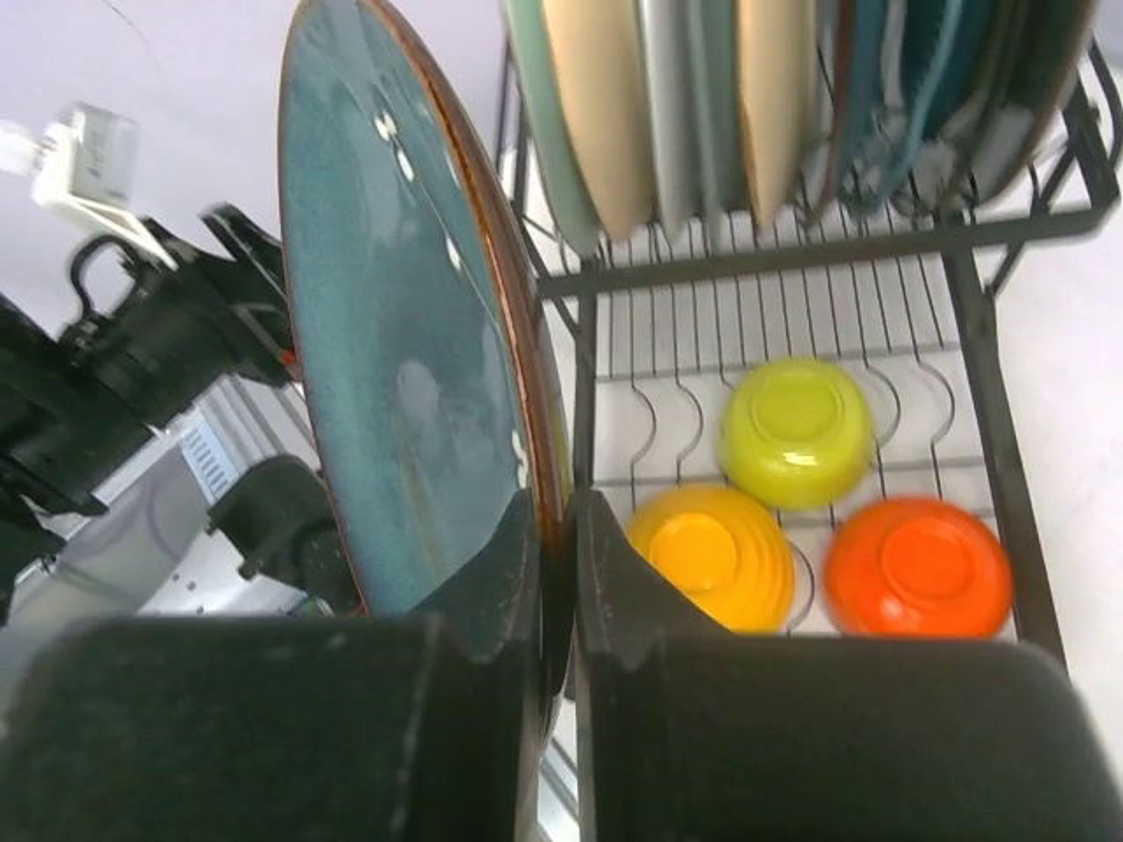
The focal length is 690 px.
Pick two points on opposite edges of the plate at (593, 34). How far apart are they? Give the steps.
Real span ≈ 3.3 cm
Opposite edges: (565, 122), (648, 110)
Apparent span = sqrt((648 - 565)^2 + (122 - 110)^2) = 84 px
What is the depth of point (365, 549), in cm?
26.3
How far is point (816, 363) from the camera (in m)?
0.47
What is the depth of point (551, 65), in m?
0.25
